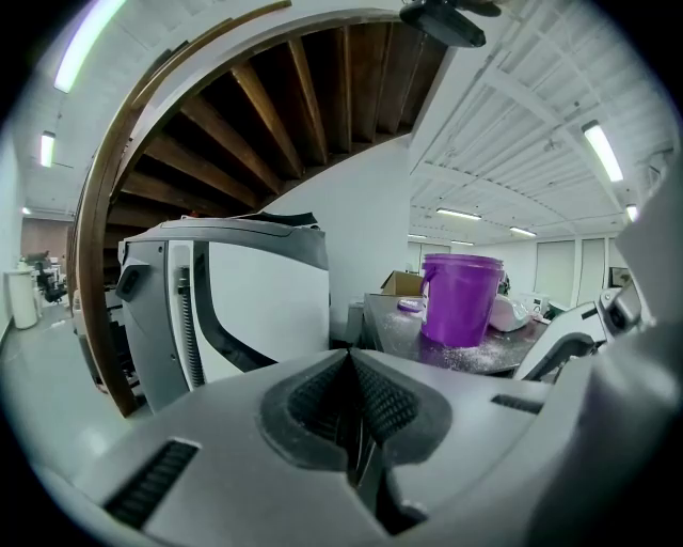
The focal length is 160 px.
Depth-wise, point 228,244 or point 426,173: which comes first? point 228,244
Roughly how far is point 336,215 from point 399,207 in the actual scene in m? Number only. 0.67
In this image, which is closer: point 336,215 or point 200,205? point 200,205
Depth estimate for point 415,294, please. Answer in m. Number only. 1.16
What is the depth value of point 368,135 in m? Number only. 1.27
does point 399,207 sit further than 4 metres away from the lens nope
